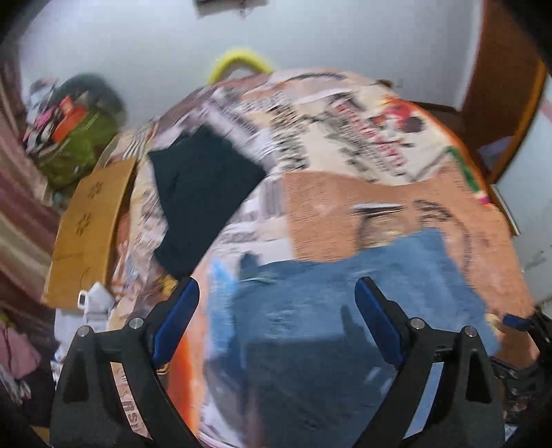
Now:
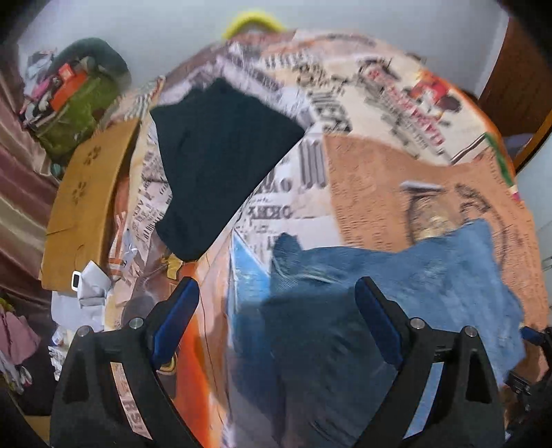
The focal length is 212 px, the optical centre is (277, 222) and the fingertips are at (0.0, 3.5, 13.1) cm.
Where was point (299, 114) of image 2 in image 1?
[265, 157]
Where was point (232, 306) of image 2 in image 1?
[210, 308]
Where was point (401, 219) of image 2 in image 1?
[350, 237]
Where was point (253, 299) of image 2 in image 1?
[227, 304]
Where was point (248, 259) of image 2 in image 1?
[223, 273]
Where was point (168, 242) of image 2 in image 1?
[164, 265]
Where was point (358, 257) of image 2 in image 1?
[307, 268]
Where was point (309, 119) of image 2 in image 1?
[273, 160]
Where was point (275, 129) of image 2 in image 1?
[245, 170]
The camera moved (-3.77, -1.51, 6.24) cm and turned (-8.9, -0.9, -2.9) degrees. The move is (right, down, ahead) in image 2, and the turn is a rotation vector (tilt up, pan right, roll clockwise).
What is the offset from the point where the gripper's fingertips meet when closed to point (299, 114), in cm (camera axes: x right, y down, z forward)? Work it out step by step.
Same point in image 1: (265, 157)
Lens distortion: too large to triangulate
Depth by eye: about 26.7 cm
Right of the camera: about 3.1 cm
Down from the camera: about -15.0 cm
Offset = (right, down, depth) - fingertips = (3.1, -15.0, 26.7) - (0.0, 3.5, 13.1) = (3.1, -18.5, 13.6) cm
Between the fingers? no
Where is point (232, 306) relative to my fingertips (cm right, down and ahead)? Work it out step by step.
Same point in image 1: (210, 308)
Lens distortion: too large to triangulate
Depth by eye: about 17.1 cm
Right of the camera: about -3.9 cm
Down from the camera: about 7.4 cm
Offset = (right, down, depth) - fingertips = (-3.9, 7.4, 17.1) - (0.0, 3.5, 13.1) = (-3.9, 3.9, 4.0) cm
Between the fingers? no
